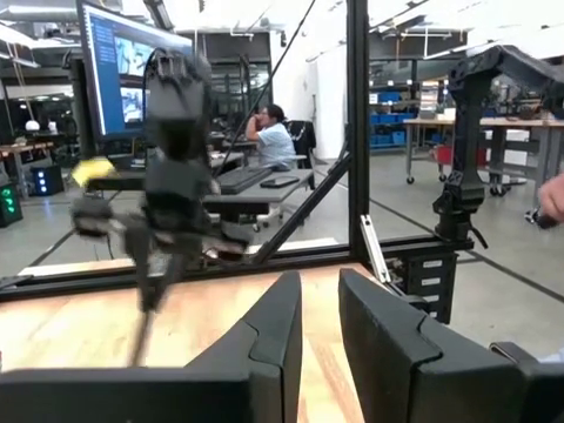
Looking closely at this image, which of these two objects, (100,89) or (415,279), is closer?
(415,279)

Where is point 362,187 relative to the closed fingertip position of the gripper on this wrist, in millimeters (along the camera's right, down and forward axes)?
(156, -70, 677)

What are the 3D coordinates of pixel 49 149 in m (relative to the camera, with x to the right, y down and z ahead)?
(-3.384, -0.898, 5.499)

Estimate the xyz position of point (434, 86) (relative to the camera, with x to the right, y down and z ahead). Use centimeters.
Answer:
(209.0, -171.8, 522.8)

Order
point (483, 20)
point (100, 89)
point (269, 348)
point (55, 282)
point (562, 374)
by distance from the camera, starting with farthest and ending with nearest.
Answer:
point (483, 20) → point (100, 89) → point (55, 282) → point (269, 348) → point (562, 374)

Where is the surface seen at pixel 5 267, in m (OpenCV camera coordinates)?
(-2.231, 0.451, 3.022)

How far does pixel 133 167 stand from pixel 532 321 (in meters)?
2.10

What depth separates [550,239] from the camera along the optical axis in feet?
10.34

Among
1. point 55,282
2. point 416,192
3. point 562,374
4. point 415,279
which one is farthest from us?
point 416,192

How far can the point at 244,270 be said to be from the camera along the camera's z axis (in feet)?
2.57

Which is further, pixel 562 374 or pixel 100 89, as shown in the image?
pixel 100 89

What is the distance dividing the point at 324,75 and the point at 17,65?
4.28m

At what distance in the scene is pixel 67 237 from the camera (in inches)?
144.16

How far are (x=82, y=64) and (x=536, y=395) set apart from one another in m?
1.49

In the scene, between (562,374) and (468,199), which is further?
(468,199)

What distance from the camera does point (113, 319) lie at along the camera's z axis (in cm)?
62.4

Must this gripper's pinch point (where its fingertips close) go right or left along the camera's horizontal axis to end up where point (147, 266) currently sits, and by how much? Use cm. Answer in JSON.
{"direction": "left", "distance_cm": 13.7}

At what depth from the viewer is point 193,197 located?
1.185 ft

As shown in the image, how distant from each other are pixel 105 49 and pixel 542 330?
7.582ft

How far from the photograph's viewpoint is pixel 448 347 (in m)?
0.06

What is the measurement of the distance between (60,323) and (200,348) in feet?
0.84

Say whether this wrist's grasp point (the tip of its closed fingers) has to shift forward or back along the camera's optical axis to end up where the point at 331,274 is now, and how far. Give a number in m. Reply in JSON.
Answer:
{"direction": "forward", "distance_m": 0.659}

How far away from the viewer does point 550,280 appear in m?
2.45

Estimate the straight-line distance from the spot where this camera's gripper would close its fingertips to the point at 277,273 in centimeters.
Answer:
68.4

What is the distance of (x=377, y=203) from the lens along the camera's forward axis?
13.888ft

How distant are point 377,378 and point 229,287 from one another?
67.5cm

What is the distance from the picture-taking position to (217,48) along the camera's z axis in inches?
211.66
